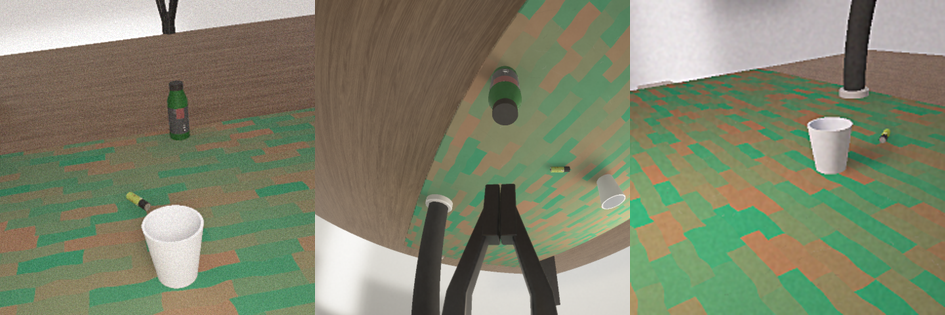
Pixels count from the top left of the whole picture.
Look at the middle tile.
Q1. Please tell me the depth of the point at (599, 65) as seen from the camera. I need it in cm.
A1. 23 cm

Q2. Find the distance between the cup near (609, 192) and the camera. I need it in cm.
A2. 38 cm

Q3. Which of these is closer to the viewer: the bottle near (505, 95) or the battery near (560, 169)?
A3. the bottle

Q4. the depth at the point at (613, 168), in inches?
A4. 16 in

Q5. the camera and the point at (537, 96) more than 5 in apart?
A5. yes

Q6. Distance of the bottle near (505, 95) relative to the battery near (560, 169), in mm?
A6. 290 mm

